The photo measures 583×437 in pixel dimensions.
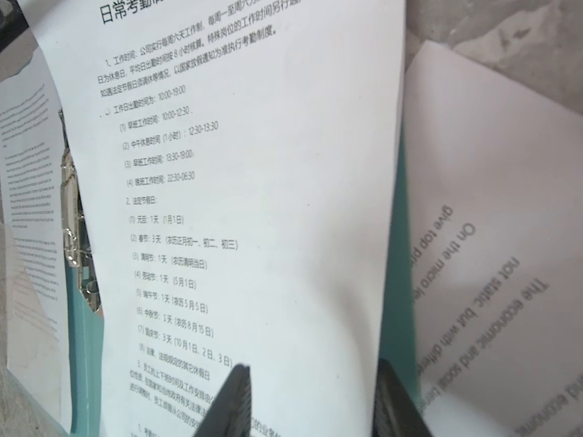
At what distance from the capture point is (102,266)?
0.710 ft

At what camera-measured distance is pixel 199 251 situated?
15.5 cm

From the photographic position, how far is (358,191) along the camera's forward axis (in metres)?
0.105

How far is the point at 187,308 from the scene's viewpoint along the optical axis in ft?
0.540

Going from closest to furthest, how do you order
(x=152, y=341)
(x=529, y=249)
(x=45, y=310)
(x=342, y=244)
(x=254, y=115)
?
(x=529, y=249) < (x=342, y=244) < (x=254, y=115) < (x=152, y=341) < (x=45, y=310)

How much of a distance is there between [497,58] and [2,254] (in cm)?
53.2

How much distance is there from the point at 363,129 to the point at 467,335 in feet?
0.201

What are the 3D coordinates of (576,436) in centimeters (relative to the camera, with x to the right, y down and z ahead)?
(6.5, 4.6, 8.2)

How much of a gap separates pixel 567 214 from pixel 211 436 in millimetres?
90

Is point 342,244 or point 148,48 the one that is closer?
point 342,244

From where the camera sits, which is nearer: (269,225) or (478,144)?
(478,144)

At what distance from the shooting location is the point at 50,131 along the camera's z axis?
29.8 cm

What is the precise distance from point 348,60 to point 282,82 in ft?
0.086

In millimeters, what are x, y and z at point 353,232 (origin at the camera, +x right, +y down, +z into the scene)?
(19, 4, 106)

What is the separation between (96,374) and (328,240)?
0.760ft

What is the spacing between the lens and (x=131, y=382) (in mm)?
206

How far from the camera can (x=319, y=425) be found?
0.115 metres

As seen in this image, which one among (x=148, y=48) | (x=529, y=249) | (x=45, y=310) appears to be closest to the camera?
(x=529, y=249)

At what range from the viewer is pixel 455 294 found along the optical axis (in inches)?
3.76

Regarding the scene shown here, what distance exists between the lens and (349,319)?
10.6cm

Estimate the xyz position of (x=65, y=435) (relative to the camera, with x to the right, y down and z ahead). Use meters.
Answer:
(-0.187, 0.168, 0.310)

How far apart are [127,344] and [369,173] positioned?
174mm

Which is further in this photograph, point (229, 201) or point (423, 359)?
point (229, 201)
